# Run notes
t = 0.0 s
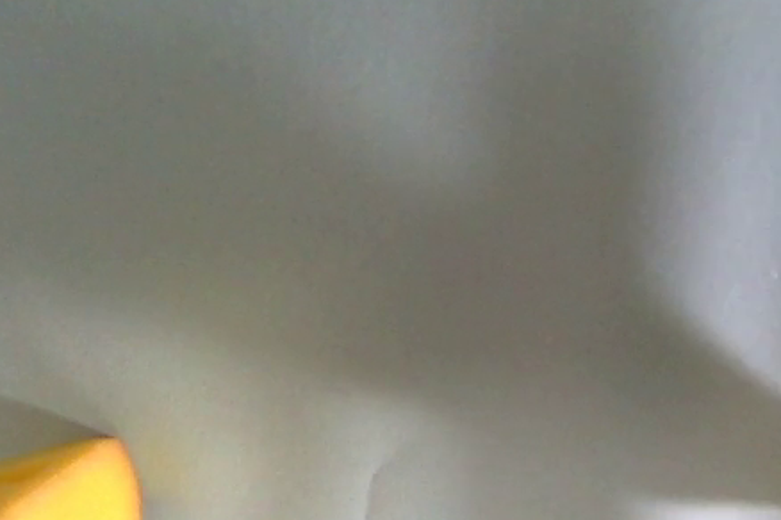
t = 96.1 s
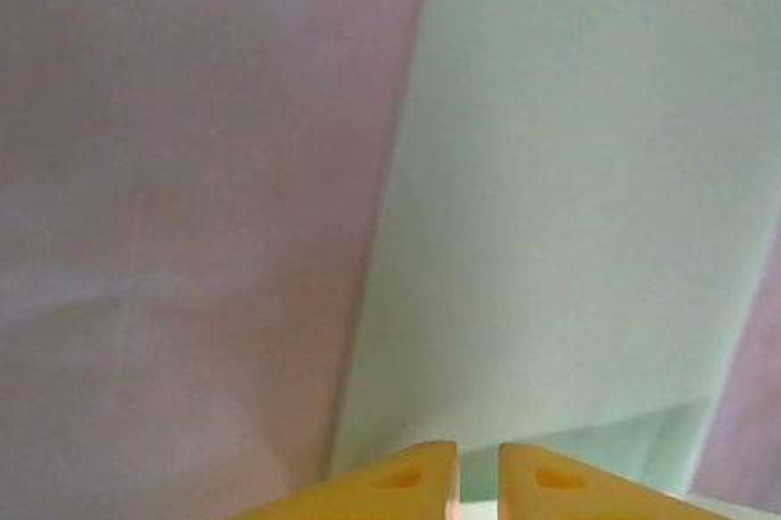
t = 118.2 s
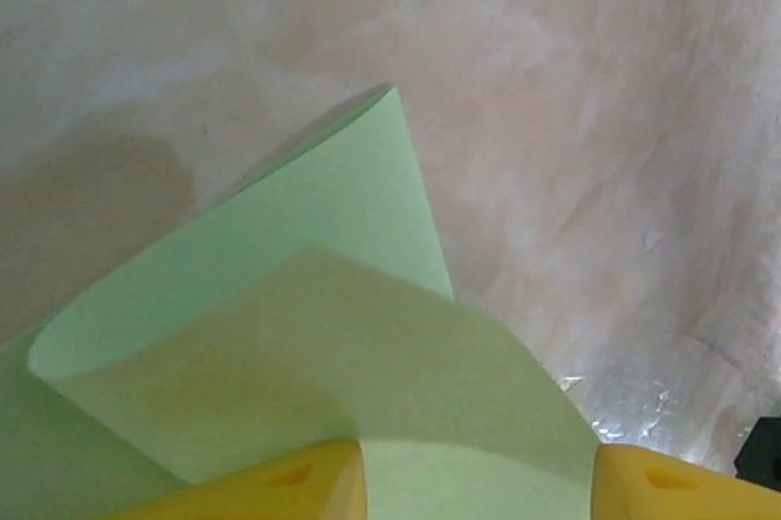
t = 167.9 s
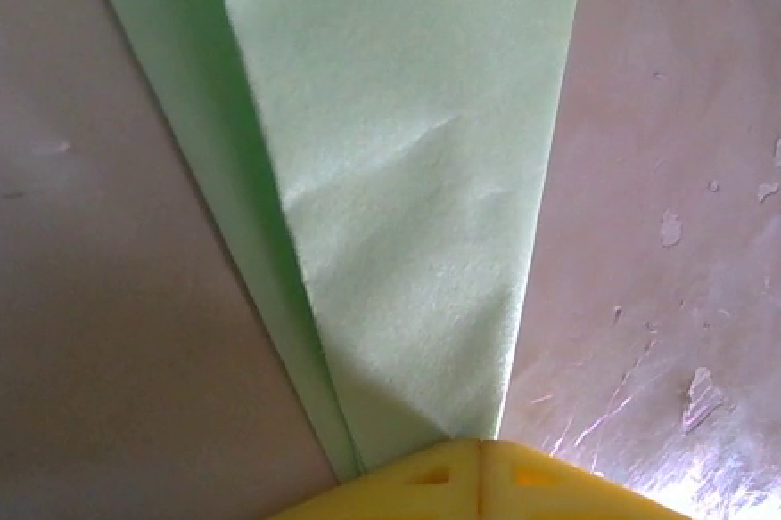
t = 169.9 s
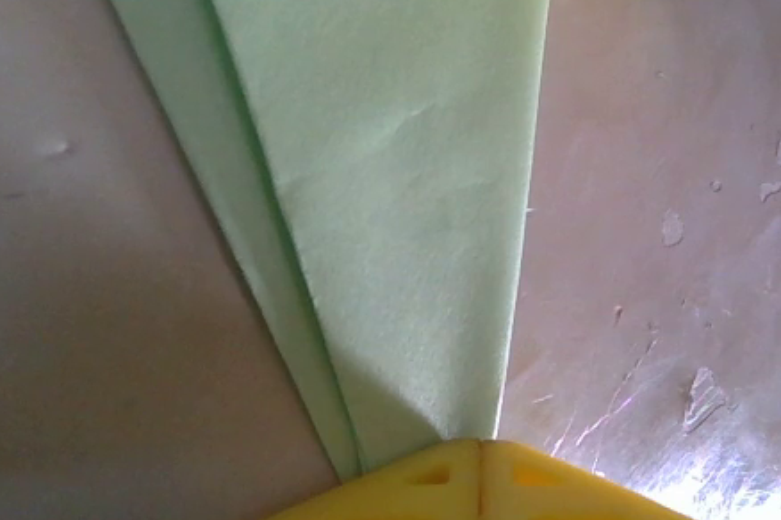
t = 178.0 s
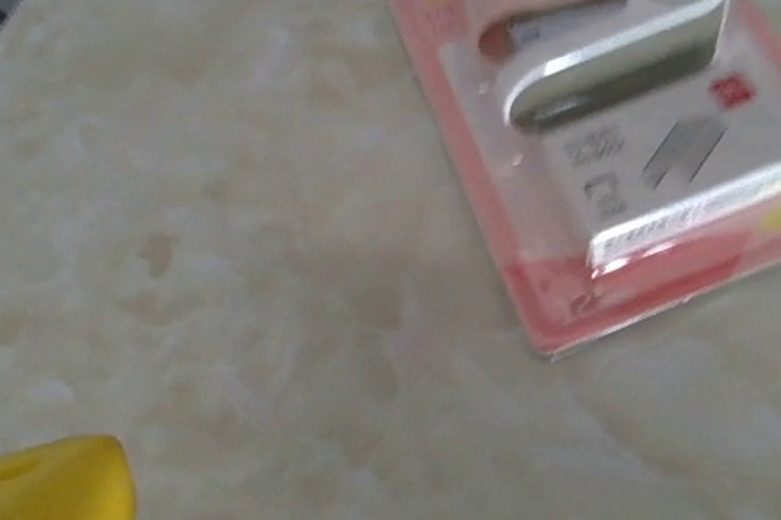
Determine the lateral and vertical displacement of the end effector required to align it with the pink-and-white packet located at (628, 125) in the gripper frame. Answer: right: 36 mm, up: 18 mm
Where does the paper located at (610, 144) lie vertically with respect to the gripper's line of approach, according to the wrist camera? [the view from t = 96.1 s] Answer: up: 35 mm
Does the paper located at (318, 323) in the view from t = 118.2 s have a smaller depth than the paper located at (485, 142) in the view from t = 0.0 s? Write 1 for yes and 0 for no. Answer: 0
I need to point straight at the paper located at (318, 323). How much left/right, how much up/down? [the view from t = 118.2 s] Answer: left: 21 mm, up: 20 mm
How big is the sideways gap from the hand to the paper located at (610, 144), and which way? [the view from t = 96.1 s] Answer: right: 20 mm
